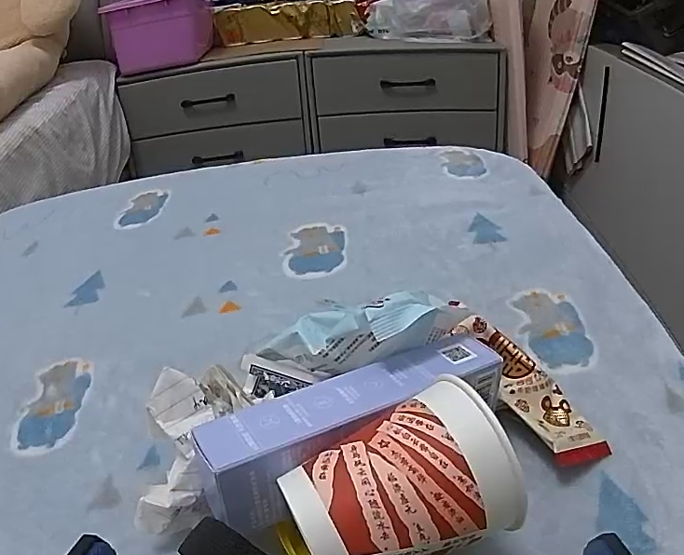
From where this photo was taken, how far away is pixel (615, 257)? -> 47.6 inches
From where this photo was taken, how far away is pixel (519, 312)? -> 15.4 inches
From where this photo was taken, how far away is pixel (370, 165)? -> 24.9 inches
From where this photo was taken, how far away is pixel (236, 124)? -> 53.0 inches
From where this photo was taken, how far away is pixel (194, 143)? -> 53.5 inches
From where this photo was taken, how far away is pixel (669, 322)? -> 38.1 inches
